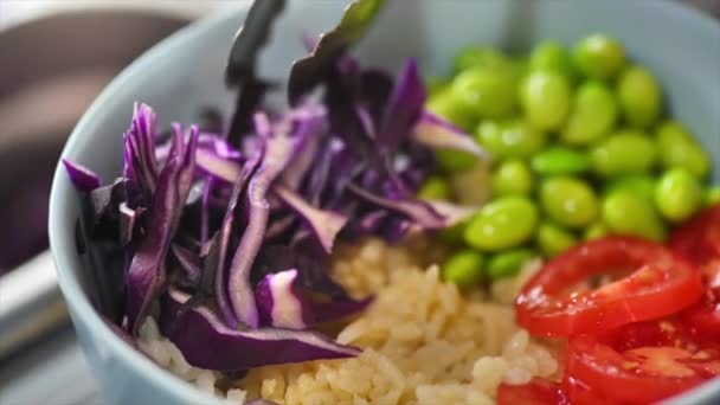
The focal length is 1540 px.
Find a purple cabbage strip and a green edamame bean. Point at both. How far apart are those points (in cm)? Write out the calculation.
Purple cabbage strip: pixel (159, 232), depth ~ 27.4 cm
Green edamame bean: pixel (502, 224), depth ~ 30.6 cm
Gap in the image plane ~ 6.4 cm
Depth gap = 30.6 - 27.4 = 3.2 cm
Straight-line distance = sqrt(gap in the image plane**2 + depth gap**2) = sqrt(6.4**2 + 3.2**2) = 7.2 cm
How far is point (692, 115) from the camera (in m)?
0.32
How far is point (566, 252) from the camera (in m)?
0.30
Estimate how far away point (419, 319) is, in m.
0.29
